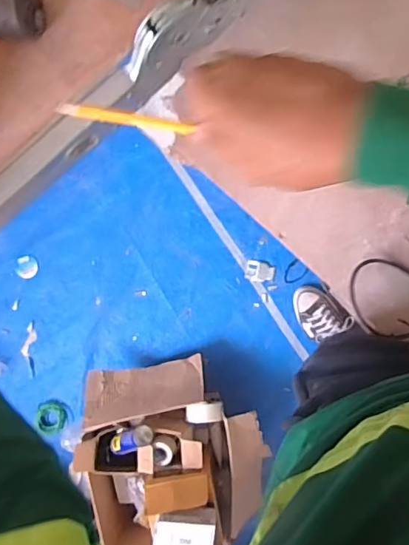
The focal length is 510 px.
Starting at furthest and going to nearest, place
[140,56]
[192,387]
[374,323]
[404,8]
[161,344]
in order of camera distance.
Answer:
[161,344] → [192,387] → [374,323] → [404,8] → [140,56]

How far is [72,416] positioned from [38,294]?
1.221 ft

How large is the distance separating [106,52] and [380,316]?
0.592m

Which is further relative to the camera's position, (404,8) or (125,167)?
(125,167)

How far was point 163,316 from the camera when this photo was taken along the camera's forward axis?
1.494 m

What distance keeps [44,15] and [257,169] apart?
0.939 feet

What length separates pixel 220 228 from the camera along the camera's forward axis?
1.434m

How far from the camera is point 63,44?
0.477 metres

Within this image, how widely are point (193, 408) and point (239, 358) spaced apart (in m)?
0.213

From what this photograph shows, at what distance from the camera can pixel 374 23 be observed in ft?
2.486

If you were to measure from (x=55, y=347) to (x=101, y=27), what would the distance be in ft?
3.943

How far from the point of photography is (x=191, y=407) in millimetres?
1343

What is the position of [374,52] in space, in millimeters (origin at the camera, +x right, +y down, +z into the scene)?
(265, -340, 771)

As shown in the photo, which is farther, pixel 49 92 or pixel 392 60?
pixel 392 60

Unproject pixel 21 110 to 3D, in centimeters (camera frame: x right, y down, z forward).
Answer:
(-16.6, -14.9, 49.1)

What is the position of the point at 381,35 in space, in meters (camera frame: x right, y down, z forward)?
(0.270, -0.361, 0.757)

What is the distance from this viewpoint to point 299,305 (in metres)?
1.423

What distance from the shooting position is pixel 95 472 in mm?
1355

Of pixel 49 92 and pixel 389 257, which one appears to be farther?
pixel 389 257

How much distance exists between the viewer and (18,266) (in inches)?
59.51

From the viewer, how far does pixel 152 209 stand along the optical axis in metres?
1.455

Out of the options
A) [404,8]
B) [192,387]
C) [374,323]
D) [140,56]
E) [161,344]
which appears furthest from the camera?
[161,344]

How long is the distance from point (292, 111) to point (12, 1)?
0.279 metres
